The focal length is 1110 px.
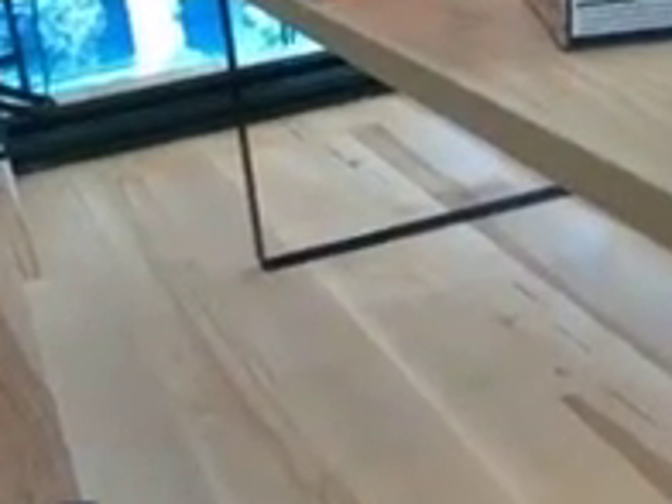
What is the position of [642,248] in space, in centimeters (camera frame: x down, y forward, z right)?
(-0.1, 53.0, 14.4)

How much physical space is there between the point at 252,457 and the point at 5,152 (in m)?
0.37

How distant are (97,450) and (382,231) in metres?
0.21

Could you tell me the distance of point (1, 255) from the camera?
0.60 metres

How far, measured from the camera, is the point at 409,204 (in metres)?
0.61

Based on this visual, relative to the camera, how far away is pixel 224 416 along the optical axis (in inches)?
17.06

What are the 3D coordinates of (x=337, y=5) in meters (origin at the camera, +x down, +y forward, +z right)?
(-0.084, 0.393, 0.000)

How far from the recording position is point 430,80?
12.09 inches

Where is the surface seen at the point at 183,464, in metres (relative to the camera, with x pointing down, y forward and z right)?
(0.079, 0.404, -0.057)

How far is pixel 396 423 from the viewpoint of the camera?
16.39 inches

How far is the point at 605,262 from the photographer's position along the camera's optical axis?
1.715ft

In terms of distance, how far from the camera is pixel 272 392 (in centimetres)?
44.6

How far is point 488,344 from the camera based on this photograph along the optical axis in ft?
1.52

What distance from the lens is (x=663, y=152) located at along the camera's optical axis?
231mm
